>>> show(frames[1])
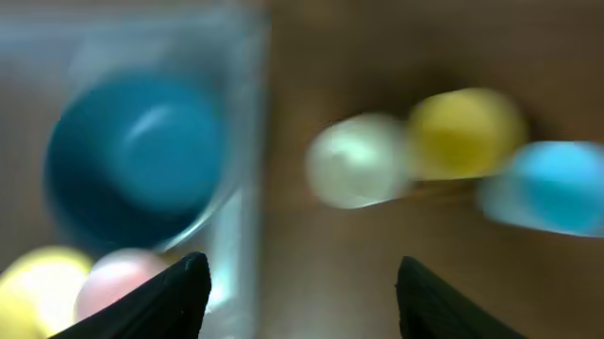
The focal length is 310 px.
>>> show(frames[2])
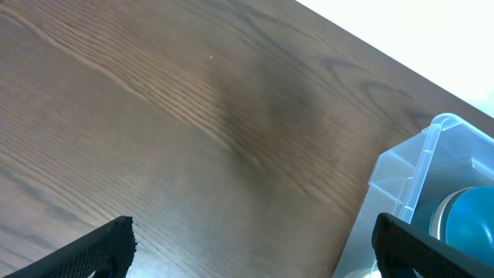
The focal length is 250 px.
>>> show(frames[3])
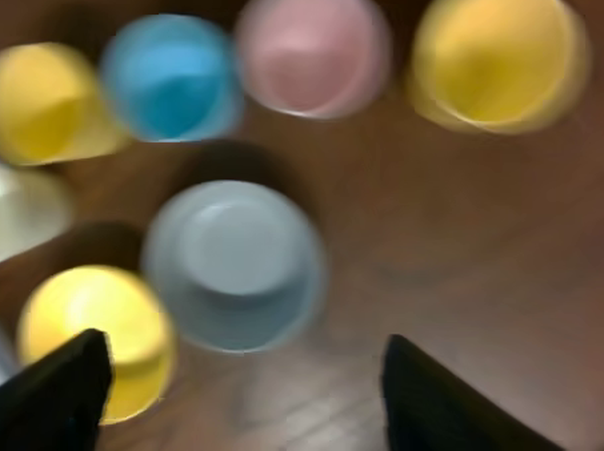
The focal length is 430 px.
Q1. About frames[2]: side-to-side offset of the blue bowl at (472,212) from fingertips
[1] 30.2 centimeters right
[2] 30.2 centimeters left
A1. 1

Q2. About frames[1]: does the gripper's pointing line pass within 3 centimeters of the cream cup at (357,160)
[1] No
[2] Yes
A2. 1

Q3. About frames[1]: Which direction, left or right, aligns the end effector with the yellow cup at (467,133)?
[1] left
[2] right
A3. 2

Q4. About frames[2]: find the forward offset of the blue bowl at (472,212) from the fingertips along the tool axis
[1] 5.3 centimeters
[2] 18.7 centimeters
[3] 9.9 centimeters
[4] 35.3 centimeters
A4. 2

